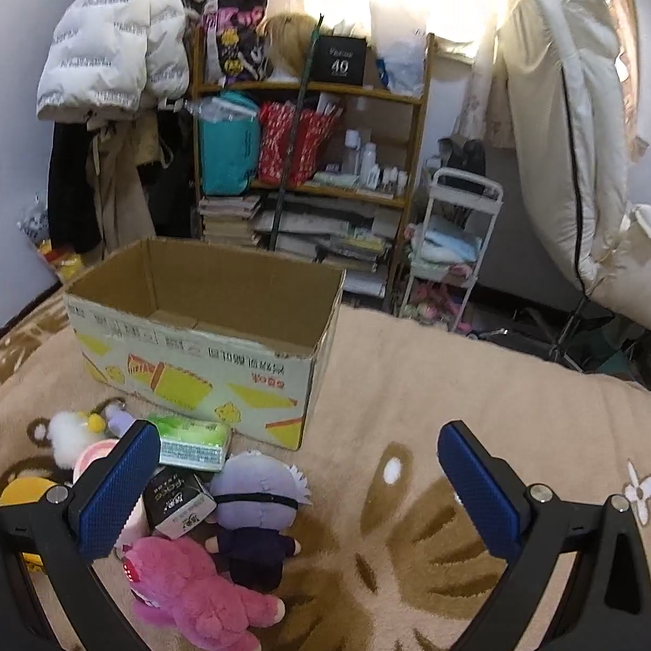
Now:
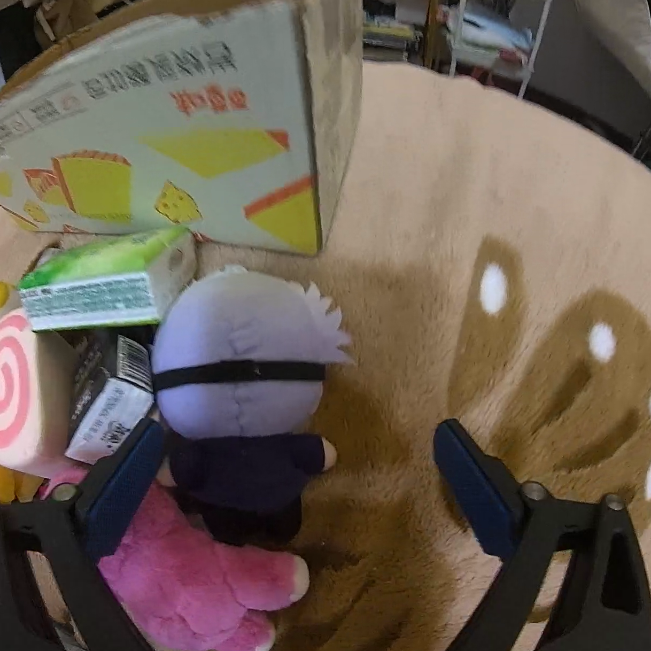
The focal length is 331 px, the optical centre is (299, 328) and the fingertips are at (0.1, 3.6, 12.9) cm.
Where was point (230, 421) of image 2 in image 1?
[256, 519]
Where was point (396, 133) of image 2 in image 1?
[348, 376]
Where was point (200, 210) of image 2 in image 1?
[241, 419]
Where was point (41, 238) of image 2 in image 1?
[106, 388]
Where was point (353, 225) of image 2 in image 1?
[316, 435]
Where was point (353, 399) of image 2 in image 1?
[310, 522]
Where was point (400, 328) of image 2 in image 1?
[337, 489]
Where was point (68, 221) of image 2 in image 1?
[141, 391]
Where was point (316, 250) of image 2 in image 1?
[296, 448]
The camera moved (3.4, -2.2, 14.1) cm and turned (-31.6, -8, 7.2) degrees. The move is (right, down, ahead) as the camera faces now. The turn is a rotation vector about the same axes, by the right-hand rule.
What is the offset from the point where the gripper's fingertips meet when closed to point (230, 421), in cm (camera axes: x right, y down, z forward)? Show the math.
Match in image 1: (256, 519)
Lens distortion: too large to triangulate
Depth by eye: about 10.5 cm
Right of the camera: about -2.3 cm
Down from the camera: about 3.1 cm
Offset = (right, down, depth) - fingertips = (-2.3, 3.1, 10.5) - (0.1, 3.6, 12.9) = (-2.4, -0.5, -2.4) cm
If I closed now, would that point be between the fingertips? maybe
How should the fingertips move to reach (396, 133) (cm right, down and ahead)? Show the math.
Match in image 1: (348, 376)
Lens distortion: too large to triangulate
Depth by eye: about 18.6 cm
Right of the camera: about 6.5 cm
Down from the camera: about -13.0 cm
Offset = (right, down, depth) - fingertips = (6.5, -13.0, 18.6) - (0.1, 3.6, 12.9) = (6.4, -16.6, 5.7) cm
If I closed now, would that point be between the fingertips? no
